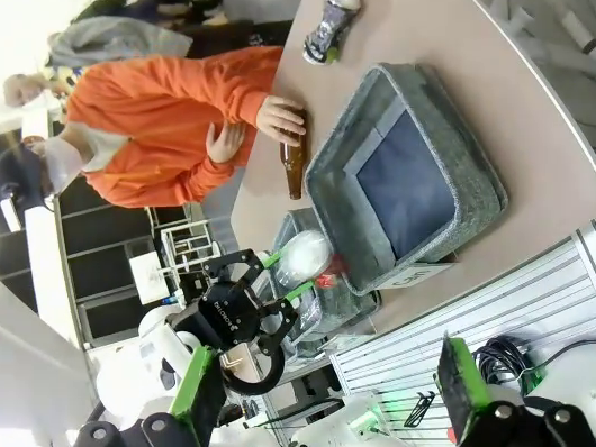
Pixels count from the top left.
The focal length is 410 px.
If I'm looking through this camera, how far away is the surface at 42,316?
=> 511 centimeters.
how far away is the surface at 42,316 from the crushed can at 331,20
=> 617 centimeters.
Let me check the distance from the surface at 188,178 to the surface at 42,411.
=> 315 centimeters.
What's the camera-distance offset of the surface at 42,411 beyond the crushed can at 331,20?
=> 228 centimeters.
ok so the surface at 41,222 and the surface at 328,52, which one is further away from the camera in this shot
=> The surface at 41,222.
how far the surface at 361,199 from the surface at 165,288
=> 492 centimeters.
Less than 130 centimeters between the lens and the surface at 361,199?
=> Yes.
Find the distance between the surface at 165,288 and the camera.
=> 514 centimeters.
